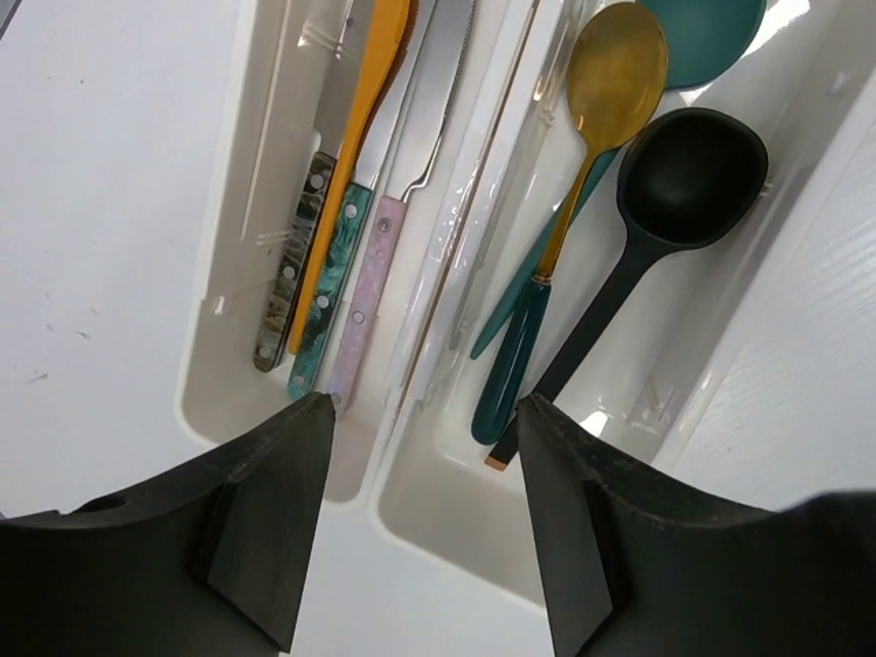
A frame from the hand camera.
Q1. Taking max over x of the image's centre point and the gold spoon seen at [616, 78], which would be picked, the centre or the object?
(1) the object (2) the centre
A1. 1

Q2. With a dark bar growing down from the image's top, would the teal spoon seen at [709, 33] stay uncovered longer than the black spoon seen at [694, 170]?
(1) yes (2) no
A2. 2

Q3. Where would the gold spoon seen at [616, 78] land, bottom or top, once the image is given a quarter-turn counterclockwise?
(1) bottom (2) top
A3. 2

